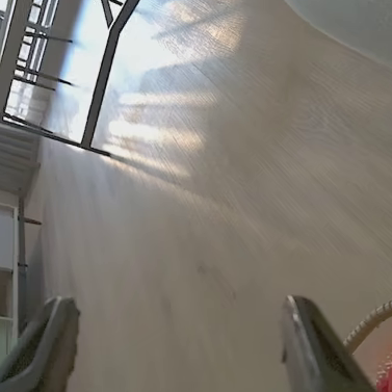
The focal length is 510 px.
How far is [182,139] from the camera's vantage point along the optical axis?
4.288 ft

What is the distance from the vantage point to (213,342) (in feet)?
3.08

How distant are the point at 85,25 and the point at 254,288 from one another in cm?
251.5

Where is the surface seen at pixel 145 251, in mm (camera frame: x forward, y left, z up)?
(1352, 135, -148)

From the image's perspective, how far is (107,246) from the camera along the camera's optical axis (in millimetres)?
1672

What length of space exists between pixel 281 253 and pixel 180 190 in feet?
1.56

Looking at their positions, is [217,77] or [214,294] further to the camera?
[217,77]

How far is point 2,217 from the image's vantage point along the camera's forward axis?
107.81 inches

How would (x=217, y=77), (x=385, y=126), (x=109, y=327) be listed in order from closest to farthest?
1. (x=385, y=126)
2. (x=217, y=77)
3. (x=109, y=327)

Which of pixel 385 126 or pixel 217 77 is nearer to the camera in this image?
pixel 385 126

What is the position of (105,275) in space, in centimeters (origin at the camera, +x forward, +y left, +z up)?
(162.6, 29.4, -25.7)

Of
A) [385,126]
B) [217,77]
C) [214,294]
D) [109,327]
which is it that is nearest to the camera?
[385,126]

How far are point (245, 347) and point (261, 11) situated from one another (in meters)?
0.67

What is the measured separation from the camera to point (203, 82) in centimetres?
126.6

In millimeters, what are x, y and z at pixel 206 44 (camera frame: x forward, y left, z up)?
(1309, -24, 377)

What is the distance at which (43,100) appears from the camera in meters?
3.65

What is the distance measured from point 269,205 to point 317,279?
0.20 meters

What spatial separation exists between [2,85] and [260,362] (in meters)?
1.34

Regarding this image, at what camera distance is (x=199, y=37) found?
136.0 centimetres

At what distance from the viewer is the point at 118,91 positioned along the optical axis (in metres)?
1.99

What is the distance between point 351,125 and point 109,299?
101.9 cm

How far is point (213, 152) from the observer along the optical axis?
3.689ft
